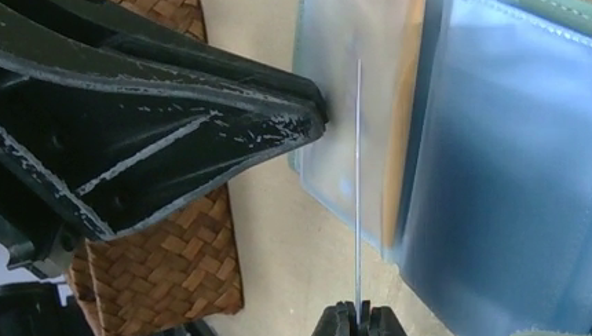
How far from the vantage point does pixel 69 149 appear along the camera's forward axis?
7.67 inches

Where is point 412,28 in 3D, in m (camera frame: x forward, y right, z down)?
(0.164, 0.033, -0.039)

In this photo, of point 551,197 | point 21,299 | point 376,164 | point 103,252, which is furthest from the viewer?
point 21,299

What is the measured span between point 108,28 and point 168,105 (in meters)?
0.030

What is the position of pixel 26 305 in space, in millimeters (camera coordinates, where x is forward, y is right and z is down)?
(553, -235, 121)

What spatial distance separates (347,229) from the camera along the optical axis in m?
0.238

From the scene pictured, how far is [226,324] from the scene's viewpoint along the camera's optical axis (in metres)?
0.405

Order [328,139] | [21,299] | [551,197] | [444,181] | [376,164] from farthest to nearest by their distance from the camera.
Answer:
[21,299] > [328,139] > [376,164] > [444,181] > [551,197]

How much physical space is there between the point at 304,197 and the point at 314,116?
0.248ft

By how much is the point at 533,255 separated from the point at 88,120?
136 mm

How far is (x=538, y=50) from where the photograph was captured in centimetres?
12.9

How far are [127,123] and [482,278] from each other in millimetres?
117

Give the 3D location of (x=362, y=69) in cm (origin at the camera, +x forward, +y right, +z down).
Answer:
(18.7, 2.1, -3.1)

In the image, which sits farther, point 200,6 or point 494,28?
point 200,6

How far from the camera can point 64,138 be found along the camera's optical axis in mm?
193

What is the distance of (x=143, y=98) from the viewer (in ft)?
0.614

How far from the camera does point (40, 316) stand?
556 mm

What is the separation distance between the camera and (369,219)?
0.659 ft

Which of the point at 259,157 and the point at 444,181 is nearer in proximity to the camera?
the point at 444,181

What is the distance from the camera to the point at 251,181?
1.050 feet

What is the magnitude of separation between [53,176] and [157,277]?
15.6 cm

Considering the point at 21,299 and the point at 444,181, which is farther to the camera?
the point at 21,299

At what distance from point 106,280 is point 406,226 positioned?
19.4 cm
